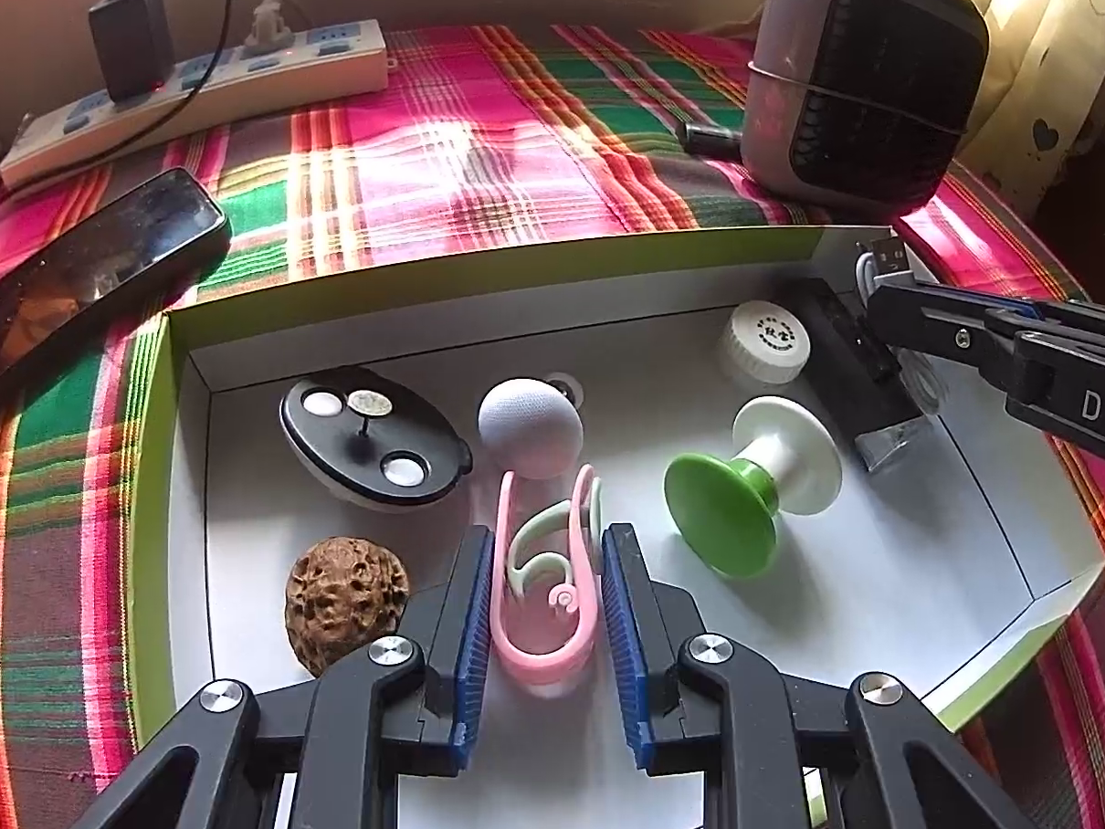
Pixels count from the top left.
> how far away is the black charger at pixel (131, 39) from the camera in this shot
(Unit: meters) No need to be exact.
That's 0.20 m.
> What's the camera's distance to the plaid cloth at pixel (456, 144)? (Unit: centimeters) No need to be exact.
Somewhere near 24 cm.
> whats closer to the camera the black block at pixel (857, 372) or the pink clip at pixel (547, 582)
the pink clip
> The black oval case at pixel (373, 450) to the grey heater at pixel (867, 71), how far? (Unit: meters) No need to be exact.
Looks like 0.23 m.
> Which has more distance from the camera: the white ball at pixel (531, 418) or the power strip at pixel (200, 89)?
The power strip is deeper.
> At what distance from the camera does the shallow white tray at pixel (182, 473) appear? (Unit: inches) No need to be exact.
Around 5 in.
